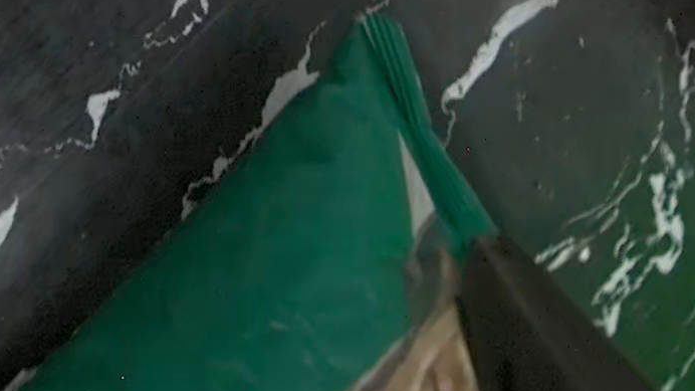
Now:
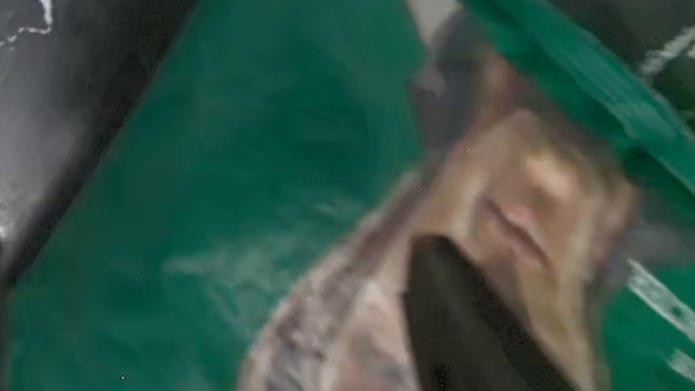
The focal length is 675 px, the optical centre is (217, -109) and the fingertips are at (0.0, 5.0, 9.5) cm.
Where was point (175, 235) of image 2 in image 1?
[215, 366]
